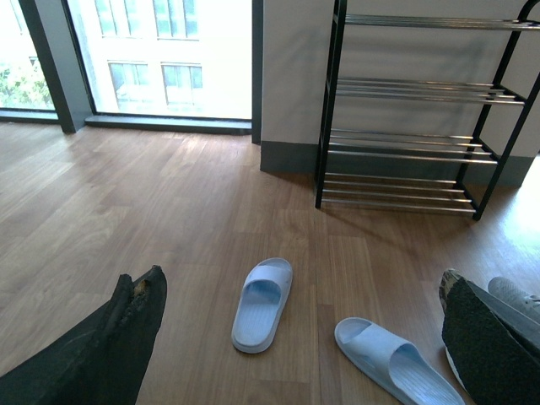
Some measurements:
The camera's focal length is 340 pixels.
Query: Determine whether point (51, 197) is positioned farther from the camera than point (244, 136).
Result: nope
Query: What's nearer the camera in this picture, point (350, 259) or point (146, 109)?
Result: point (350, 259)
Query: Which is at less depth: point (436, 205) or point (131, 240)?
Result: point (131, 240)
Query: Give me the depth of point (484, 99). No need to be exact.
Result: 948mm
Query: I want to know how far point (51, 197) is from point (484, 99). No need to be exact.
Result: 1334mm
